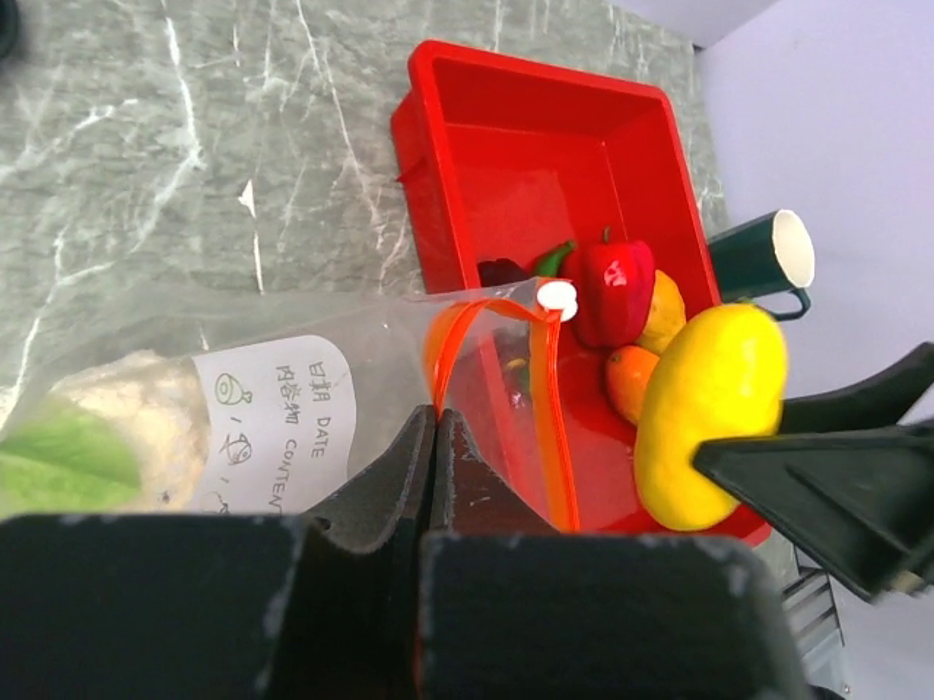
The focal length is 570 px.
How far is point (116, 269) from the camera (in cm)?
32.9
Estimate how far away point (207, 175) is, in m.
0.37
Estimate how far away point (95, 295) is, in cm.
32.1
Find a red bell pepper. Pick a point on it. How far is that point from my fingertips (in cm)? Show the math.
Where the fingertips would meet: at (442, 421), depth: about 14.9 cm
Red bell pepper: at (610, 276), depth: about 47.3 cm
Forward = object depth - fingertip depth = 47.3 - 14.9 = 32.4 cm
Right of the fingertips: about 12.7 cm
Down from the fingertips: about -8.2 cm
Distance = sqrt(forward^2 + right^2 + down^2) = sqrt(32.4^2 + 12.7^2 + (-8.2)^2) = 35.8 cm
